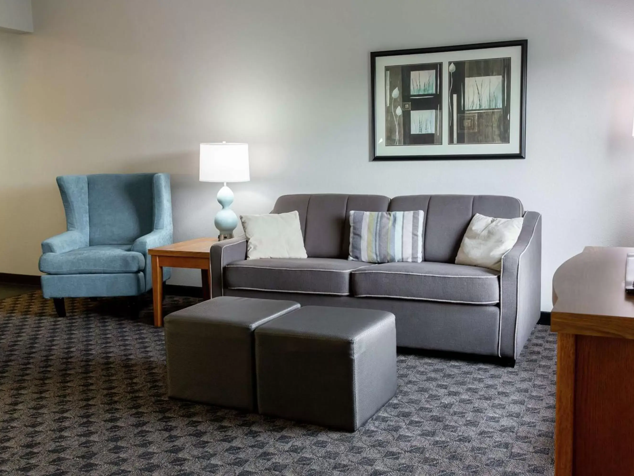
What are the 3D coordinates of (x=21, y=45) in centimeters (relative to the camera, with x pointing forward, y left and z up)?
(562, 262, 171)

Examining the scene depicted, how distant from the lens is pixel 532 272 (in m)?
3.54

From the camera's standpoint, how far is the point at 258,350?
8.68 ft

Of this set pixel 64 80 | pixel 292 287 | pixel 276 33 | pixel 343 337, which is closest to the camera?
pixel 343 337

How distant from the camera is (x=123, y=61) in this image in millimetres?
5248

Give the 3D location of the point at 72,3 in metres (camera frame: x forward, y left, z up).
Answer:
(5.38, 2.08, 1.99)

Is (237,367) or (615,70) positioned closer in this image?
(237,367)

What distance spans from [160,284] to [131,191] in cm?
108

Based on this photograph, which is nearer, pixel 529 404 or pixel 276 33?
pixel 529 404

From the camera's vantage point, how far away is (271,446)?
239cm

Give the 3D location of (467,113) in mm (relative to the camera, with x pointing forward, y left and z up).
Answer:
(4142, -983, 815)

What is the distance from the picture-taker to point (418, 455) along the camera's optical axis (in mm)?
2290

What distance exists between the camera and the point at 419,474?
214 centimetres

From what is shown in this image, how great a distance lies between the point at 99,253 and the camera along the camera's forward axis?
176 inches

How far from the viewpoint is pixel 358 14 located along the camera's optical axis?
172 inches

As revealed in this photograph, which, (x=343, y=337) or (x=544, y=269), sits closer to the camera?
(x=343, y=337)

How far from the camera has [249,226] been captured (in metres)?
4.13

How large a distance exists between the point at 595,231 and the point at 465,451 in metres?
2.14

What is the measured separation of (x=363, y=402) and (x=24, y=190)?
4477 millimetres

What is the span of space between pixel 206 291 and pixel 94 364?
1163 mm

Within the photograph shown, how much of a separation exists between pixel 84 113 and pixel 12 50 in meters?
0.95

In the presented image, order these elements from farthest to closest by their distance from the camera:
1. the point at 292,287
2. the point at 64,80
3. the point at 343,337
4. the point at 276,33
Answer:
1. the point at 64,80
2. the point at 276,33
3. the point at 292,287
4. the point at 343,337

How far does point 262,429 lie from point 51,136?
409cm
